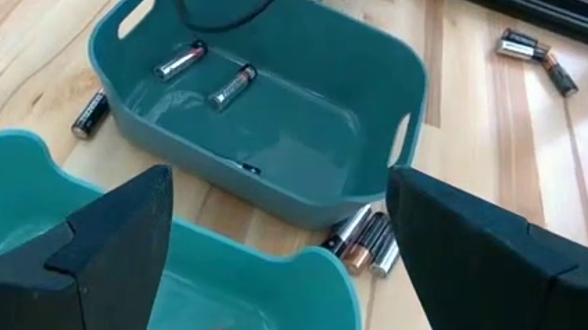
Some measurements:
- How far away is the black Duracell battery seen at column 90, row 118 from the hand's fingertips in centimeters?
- 23.7 centimetres away.
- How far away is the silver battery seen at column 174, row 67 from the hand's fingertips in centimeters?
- 25.9 centimetres away.
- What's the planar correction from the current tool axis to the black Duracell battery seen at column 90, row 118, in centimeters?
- Move the gripper 11.7 centimetres left and 5.7 centimetres down.
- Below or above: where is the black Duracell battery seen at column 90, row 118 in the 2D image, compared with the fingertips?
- In the 2D image, the black Duracell battery seen at column 90, row 118 is above the fingertips.
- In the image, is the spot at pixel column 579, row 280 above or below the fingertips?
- The spot at pixel column 579, row 280 appears below the fingertips in the image.
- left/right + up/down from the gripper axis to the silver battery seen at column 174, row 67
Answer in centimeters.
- The alignment correction needed for the silver battery seen at column 174, row 67 in the end effector's frame is 6.4 centimetres left and 3.4 centimetres down.
